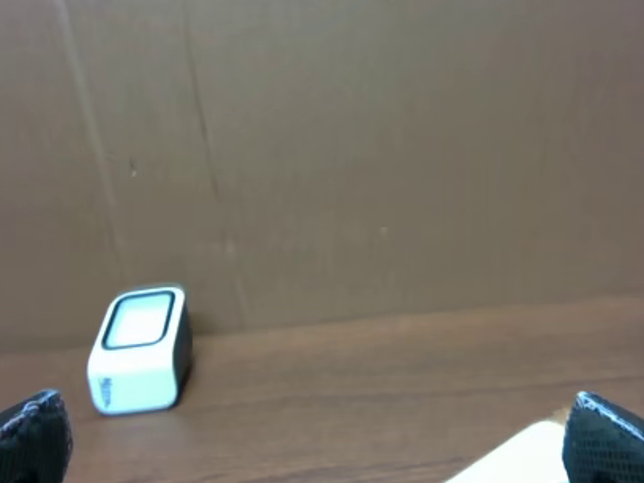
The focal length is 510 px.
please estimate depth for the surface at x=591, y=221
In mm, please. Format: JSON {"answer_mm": 600}
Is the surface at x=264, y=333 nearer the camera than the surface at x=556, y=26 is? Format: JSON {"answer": false}
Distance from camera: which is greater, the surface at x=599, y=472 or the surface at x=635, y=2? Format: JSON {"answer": "surface at x=635, y=2"}
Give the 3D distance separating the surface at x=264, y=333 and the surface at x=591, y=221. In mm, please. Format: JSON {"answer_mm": 418}
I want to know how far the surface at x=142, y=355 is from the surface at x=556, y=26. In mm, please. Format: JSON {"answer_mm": 550}
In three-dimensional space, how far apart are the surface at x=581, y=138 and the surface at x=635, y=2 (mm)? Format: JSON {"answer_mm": 144}
